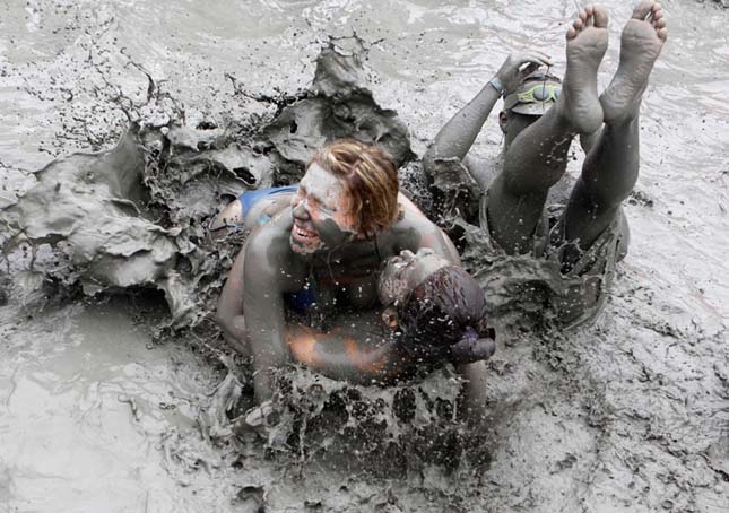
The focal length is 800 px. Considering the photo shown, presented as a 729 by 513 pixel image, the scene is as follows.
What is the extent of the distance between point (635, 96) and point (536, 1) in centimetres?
509

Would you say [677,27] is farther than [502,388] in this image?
Yes

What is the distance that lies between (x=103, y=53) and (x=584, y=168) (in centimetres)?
399

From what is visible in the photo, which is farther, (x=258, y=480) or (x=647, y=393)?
(x=647, y=393)

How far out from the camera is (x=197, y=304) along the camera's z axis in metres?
4.01

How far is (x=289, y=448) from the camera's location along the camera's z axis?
11.6 ft

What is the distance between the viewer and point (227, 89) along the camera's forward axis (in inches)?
243

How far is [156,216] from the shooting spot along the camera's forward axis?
14.7 feet

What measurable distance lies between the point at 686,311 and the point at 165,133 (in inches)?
131

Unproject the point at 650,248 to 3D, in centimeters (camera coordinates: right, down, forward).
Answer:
(194, -6, 541)

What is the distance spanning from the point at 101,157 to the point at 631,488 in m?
3.11

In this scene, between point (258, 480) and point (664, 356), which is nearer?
point (258, 480)

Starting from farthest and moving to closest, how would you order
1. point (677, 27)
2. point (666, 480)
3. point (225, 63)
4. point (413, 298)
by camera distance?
point (677, 27) → point (225, 63) → point (666, 480) → point (413, 298)

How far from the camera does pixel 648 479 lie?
3703 millimetres

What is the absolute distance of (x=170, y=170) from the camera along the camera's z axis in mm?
4746

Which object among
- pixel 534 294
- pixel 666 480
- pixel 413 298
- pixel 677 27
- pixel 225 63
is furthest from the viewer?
pixel 677 27

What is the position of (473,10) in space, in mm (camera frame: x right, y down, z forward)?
(1073, -2431, 7875)

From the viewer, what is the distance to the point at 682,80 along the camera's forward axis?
24.2ft

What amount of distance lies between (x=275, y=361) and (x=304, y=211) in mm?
729

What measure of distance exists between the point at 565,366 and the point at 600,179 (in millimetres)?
1033

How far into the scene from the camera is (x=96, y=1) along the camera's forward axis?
688cm

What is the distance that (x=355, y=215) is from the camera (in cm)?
329

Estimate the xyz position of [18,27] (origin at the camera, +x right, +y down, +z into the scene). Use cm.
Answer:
(-278, -184, 640)
